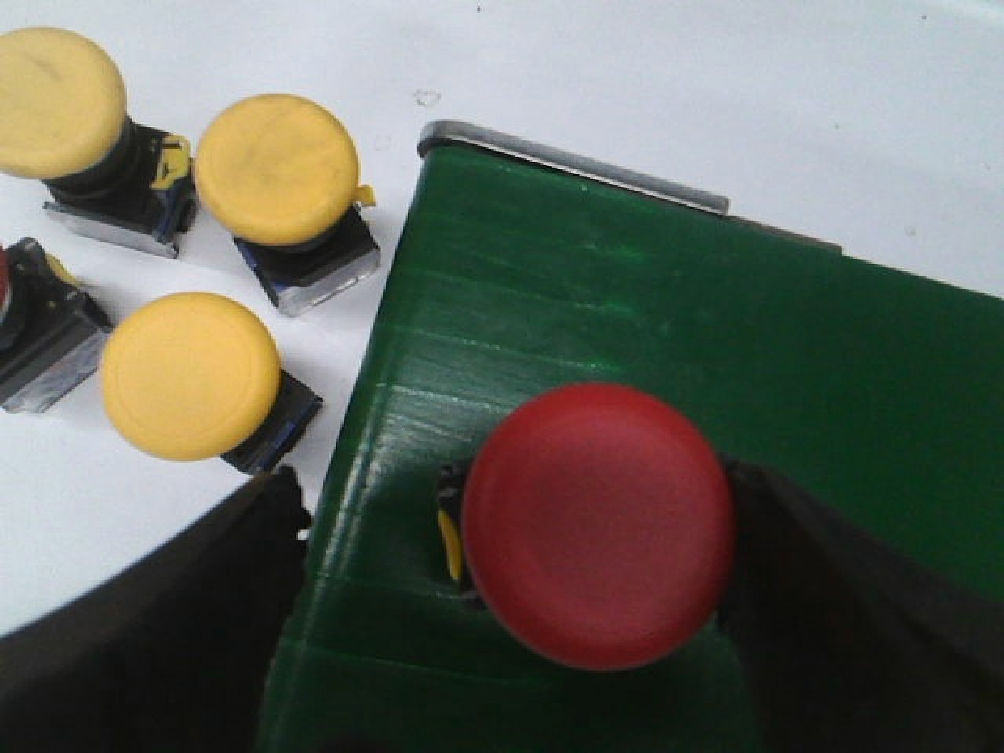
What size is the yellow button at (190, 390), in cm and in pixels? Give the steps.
Real size ≈ 3.7 cm
Edges: (190, 294), (190, 458)
Size in the image = 458 - 294 = 164 px
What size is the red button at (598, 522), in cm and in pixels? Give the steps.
Real size ≈ 3.9 cm
Edges: (598, 385), (598, 669)
Size in the image = 669 - 385 = 284 px
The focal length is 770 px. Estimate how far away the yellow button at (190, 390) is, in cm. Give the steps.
Distance = focal length * real size / size in the image = 770 * 3.7 / 164 = 17.4 cm
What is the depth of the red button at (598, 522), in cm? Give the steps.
Distance = focal length * real size / size in the image = 770 * 3.9 / 284 = 10.6 cm
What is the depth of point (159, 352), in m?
0.171
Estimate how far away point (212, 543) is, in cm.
9.2
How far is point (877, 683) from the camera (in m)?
0.075
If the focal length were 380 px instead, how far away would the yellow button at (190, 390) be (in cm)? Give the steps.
Distance = focal length * real size / size in the image = 380 * 3.7 / 164 = 8.6 cm
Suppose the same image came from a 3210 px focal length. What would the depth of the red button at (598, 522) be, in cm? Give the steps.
Distance = focal length * real size / size in the image = 3210 * 3.9 / 284 = 44.1 cm
